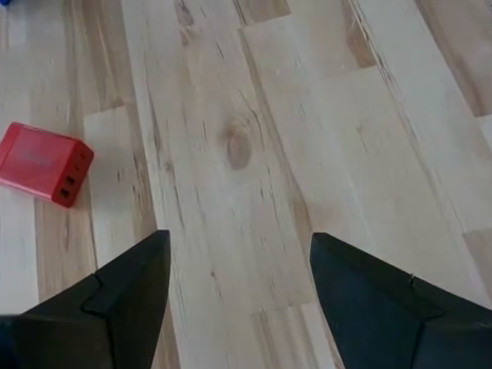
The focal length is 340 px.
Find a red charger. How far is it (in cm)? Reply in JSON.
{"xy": [41, 160], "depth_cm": 22.8}
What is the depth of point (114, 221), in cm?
23.6
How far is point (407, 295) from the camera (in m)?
0.066
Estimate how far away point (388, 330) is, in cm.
6.8
